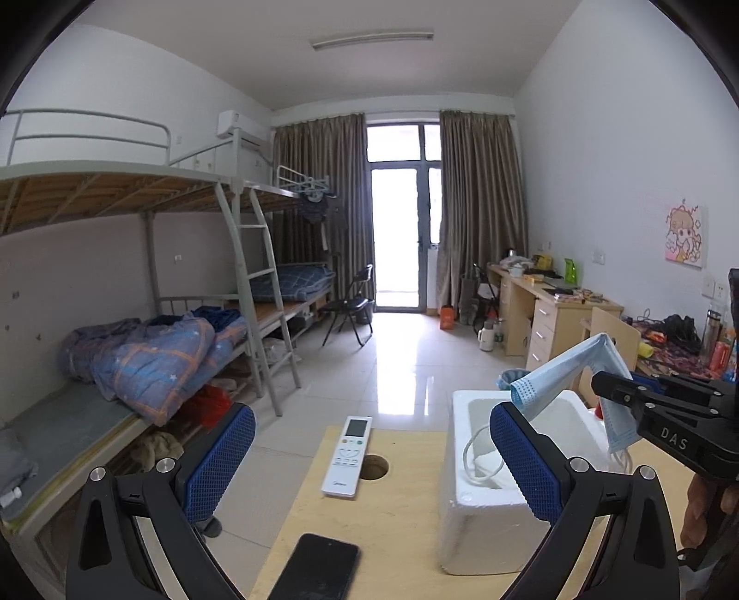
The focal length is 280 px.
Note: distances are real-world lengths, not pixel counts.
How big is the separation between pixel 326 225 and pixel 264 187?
1.306 meters

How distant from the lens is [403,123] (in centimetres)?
309.2

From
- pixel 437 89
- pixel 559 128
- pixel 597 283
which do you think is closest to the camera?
pixel 597 283

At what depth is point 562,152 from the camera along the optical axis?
1.828m

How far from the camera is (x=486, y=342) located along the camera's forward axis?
2.543 metres

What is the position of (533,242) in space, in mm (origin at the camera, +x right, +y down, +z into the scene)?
(1919, -943, 2894)

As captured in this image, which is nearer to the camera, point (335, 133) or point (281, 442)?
point (281, 442)

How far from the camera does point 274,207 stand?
2905mm

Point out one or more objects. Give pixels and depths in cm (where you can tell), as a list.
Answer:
- black phone (319,568)
- wooden table (397,531): 29.1 cm
- white remote (348,457): 40.8 cm
- foam box (462,522): 17.9 cm

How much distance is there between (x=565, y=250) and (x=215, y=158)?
355.7 cm

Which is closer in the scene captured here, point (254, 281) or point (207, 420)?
point (207, 420)

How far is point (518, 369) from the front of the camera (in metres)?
1.626

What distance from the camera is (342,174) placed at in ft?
10.636

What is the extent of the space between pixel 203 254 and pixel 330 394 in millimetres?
1882

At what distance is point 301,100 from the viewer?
2.945 metres

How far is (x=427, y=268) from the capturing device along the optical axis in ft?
11.875

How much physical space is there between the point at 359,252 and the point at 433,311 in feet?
4.027

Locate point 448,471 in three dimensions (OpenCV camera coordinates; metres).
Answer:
(0.080, 0.157, 0.260)
